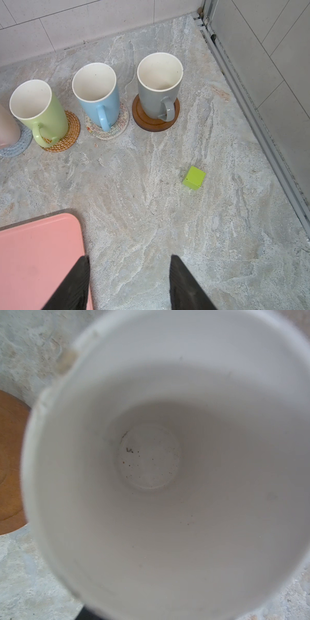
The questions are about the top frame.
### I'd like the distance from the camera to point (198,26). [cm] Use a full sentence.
In this image, the depth of point (198,26) is roughly 54.7 cm.

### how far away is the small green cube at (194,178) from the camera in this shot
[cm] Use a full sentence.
Along the camera's viewing axis, the small green cube at (194,178) is 34.2 cm out.

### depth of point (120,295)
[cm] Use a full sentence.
The distance between the lens and point (120,295) is 29.1 cm.

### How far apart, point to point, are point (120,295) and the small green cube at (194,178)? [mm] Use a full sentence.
The actual distance between point (120,295) and the small green cube at (194,178) is close to 236 mm.

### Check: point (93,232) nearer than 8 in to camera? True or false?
False.

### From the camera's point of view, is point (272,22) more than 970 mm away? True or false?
False.

